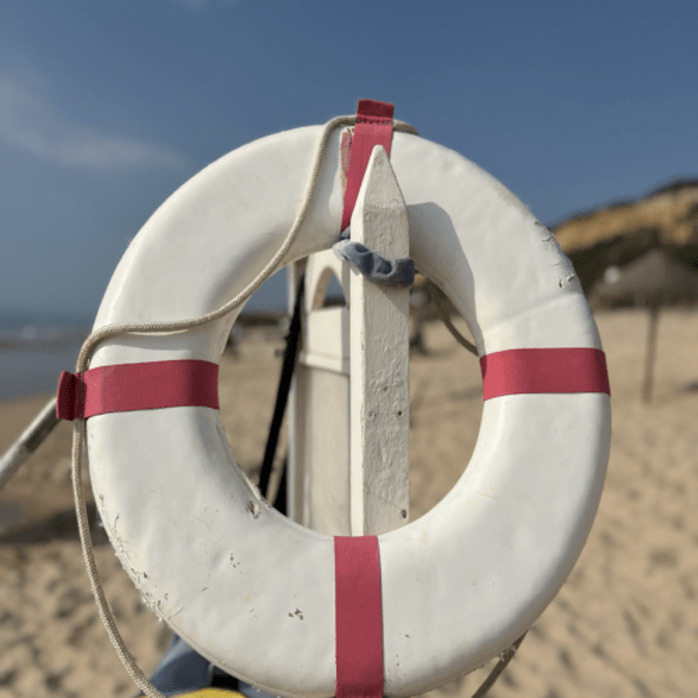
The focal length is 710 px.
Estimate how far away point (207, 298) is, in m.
0.913
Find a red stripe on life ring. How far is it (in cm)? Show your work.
Location: (137, 388)
Edge pixels: (57, 397), (217, 380)
Size in the image = √((217 − 57)² + (397 − 380)²) = 161 px
Physical size ≈ 19.9 cm
Distance from the camera = focal length × physical size / size in the image = 710 × 19.9 / 161 = 87.8 cm
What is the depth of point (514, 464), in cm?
90.5
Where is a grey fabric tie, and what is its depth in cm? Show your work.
Location: (374, 263)
Edge pixels: (332, 244), (413, 281)
Size in the image = √((413 − 332)² + (281 − 244)²) = 89 px
Physical size ≈ 10.9 cm
Distance from the camera = focal length × physical size / size in the image = 710 × 10.9 / 89 = 87.0 cm
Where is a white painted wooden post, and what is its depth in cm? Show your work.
Location: (380, 360)
Edge pixels: (377, 533), (380, 148)
Size in the image = √((380 − 377)² + (533 − 148)²) = 385 px
Physical size ≈ 48.0 cm
Distance from the camera = focal length × physical size / size in the image = 710 × 48.0 / 385 = 88.5 cm
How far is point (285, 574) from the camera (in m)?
0.846
